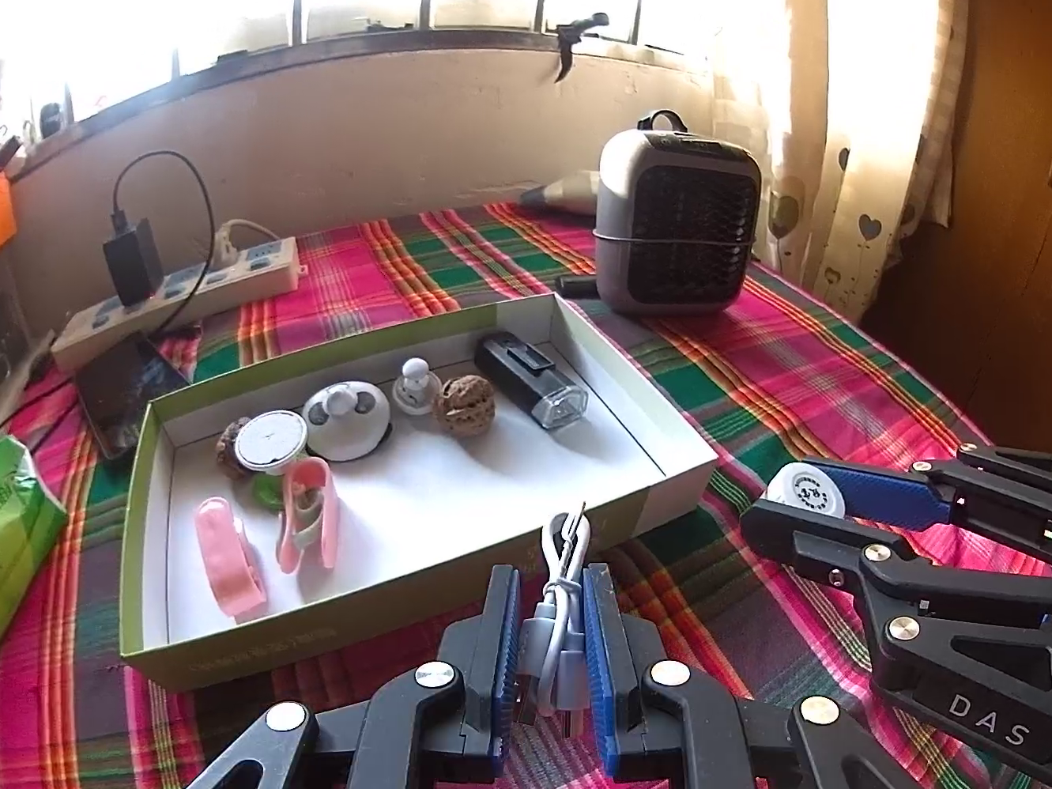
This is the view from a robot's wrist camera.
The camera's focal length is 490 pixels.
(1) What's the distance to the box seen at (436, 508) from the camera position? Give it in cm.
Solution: ~20.6 cm
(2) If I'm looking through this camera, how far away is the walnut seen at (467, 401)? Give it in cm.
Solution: ~22.0 cm
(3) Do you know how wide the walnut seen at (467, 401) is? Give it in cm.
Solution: ~2.9 cm
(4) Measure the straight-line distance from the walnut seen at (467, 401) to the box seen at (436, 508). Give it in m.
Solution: ~0.051 m
